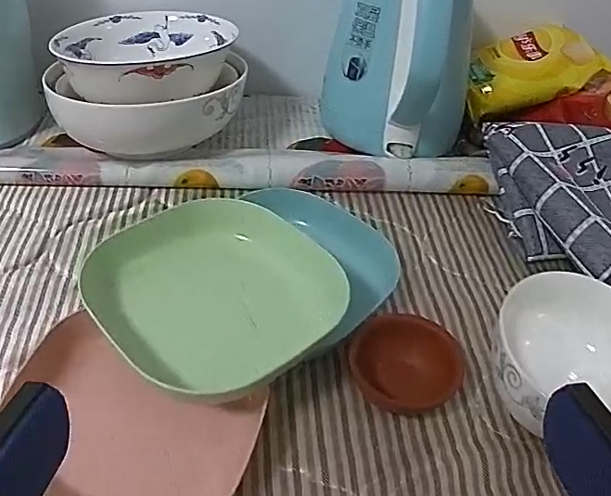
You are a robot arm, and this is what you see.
farther one between the pink plate @ x=151, y=453 and the blue kettle @ x=401, y=50 ... blue kettle
pixel x=214, y=284 camera depth (cm) ... 36.0
depth to the white bowl @ x=582, y=351 (cm) ... 35.5
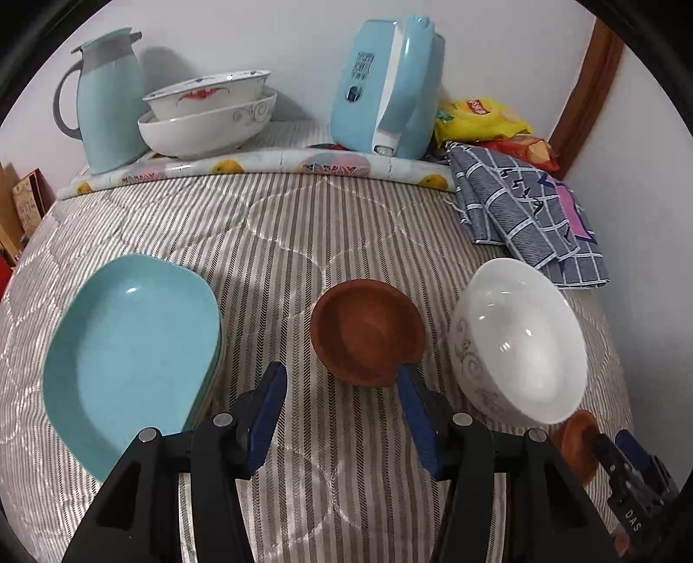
farther one between the turquoise square plate @ x=129, y=346 and the white patterned bowl @ x=519, y=341 ... white patterned bowl
the brown bowl @ x=368, y=331 camera depth (cm) ... 17.6
depth to pixel x=485, y=232 (cm) ... 25.2
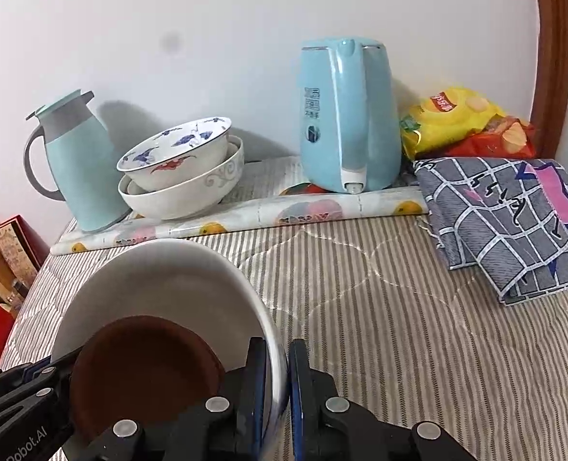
farther one between the checked cloth @ x=512, y=218 and pixel x=257, y=62 ... pixel x=257, y=62
pixel x=295, y=301 camera depth (cm) ... 28.9
depth to pixel x=63, y=215 (cm) ... 59.8
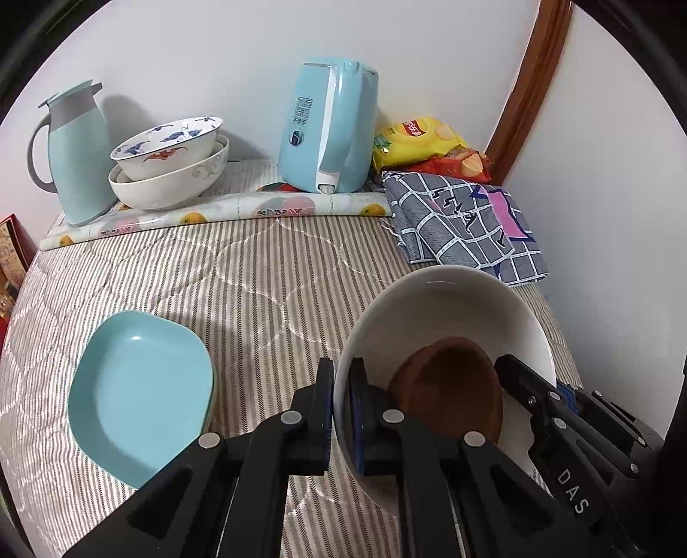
farther one between the large white bowl @ x=451, y=301 and pixel x=260, y=399 ... pixel x=260, y=399
pixel x=115, y=305 camera depth (cm) ... 22.1
depth to the light blue kettle @ x=331, y=129 (cm) ... 24.6
